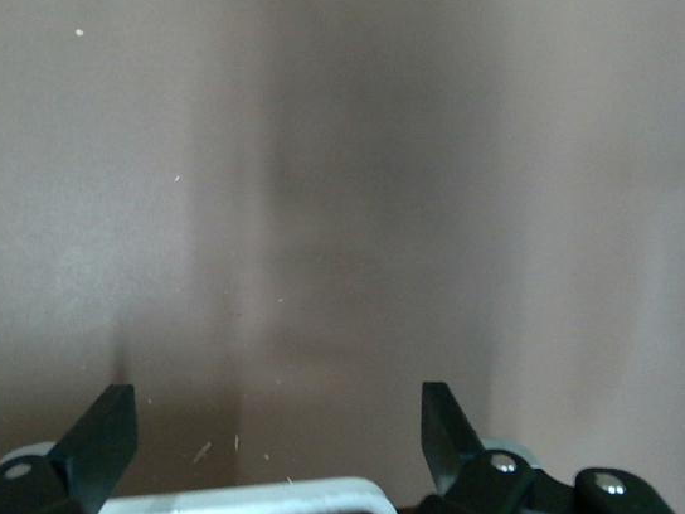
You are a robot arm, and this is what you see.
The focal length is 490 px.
To center on the handle near (242, 496), the arm must translate left.
Depth-wise, along the approach, the handle near (242, 496) lies in front of the fingers by 2.7 cm.
In the gripper frame, the handle near (242, 496)'s up/down displacement from the approach line is 5.3 cm down.
